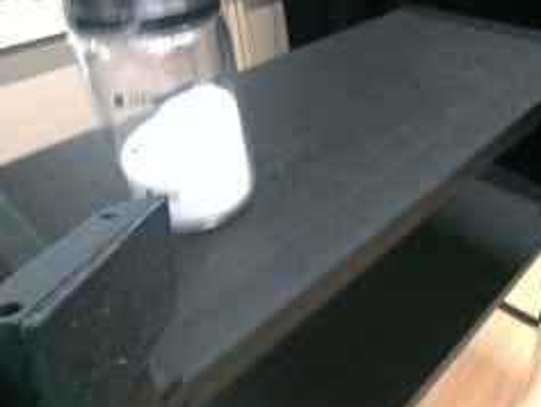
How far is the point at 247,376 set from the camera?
0.370 m

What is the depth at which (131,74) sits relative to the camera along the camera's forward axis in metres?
0.201

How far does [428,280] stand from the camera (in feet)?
1.377

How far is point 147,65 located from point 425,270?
316mm

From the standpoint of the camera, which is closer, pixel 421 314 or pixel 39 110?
pixel 421 314

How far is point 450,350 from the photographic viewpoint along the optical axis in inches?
14.18

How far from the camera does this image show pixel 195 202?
23.2 cm

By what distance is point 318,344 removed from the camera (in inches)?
15.06

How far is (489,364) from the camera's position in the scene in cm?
56.4

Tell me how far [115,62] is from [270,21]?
5.878 ft

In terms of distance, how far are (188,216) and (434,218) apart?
1.059ft

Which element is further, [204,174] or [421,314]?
[421,314]

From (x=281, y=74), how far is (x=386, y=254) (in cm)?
18.9

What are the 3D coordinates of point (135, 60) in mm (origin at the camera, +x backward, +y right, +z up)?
(-198, -50, 55)

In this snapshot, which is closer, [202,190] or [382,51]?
[202,190]

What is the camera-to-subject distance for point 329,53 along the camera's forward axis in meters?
0.422

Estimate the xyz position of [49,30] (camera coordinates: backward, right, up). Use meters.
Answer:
(-1.394, -0.571, 0.455)
